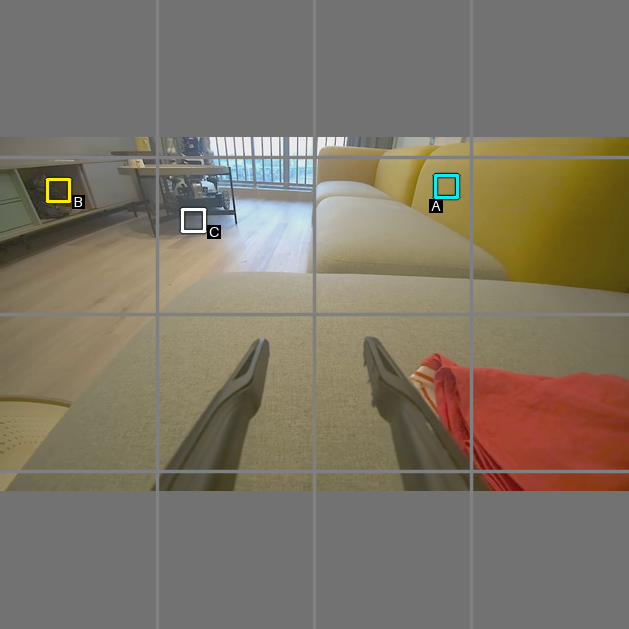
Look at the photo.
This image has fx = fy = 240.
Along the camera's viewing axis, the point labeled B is 171 cm out.
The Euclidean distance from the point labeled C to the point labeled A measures 210 cm.
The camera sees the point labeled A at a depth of 109 cm.
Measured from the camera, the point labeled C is 224 cm away.
